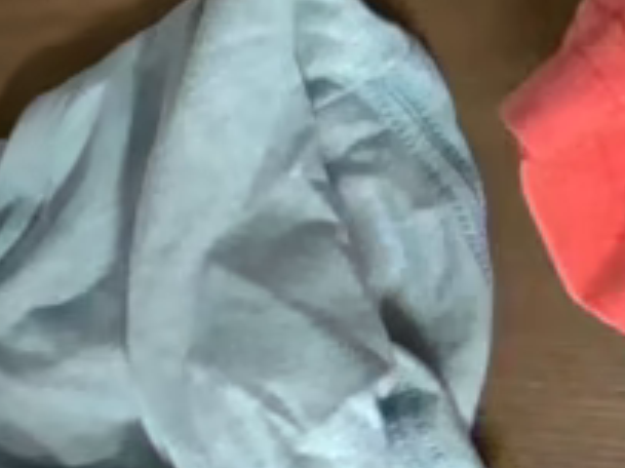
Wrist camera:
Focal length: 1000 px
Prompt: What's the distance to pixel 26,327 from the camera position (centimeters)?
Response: It's 27.3 cm away.

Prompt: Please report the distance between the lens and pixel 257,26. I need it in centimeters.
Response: Approximately 22.7 cm.

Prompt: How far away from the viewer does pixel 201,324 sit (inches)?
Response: Around 9.3 in.

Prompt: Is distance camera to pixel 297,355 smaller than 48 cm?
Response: yes

